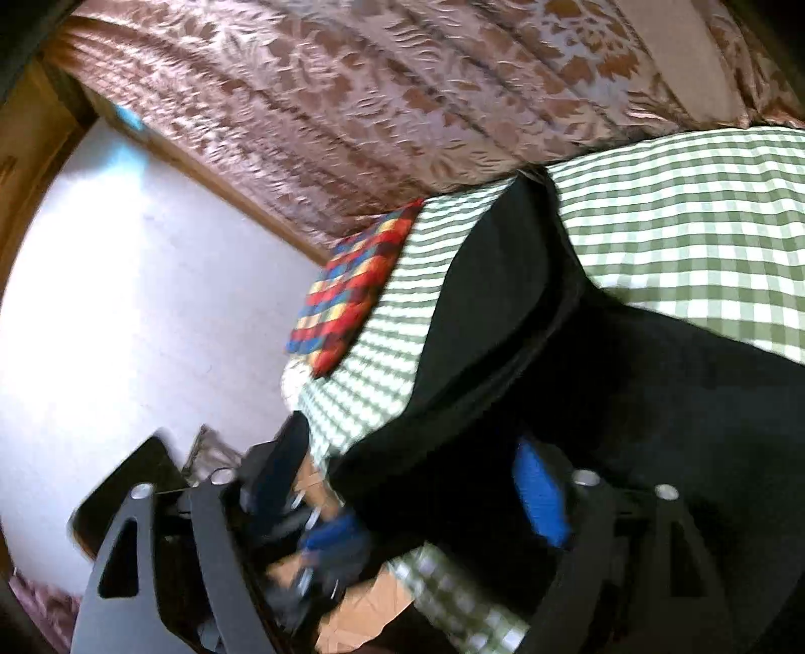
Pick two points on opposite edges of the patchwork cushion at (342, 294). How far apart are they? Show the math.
True size ≈ 37.8 cm
Endpoints: (306, 360), (389, 213)
Size in pixels = √((389 - 306)² + (360 - 213)²) = 169 px
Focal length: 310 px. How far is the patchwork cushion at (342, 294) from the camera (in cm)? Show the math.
Depth = focal length × true size / size in pixels = 310 × 37.8 / 169 = 69.3 cm
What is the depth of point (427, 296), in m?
0.492
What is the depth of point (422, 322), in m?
0.461
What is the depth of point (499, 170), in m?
0.471
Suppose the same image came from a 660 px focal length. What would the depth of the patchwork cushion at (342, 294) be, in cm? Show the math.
Depth = focal length × true size / size in pixels = 660 × 37.8 / 169 = 147.6 cm
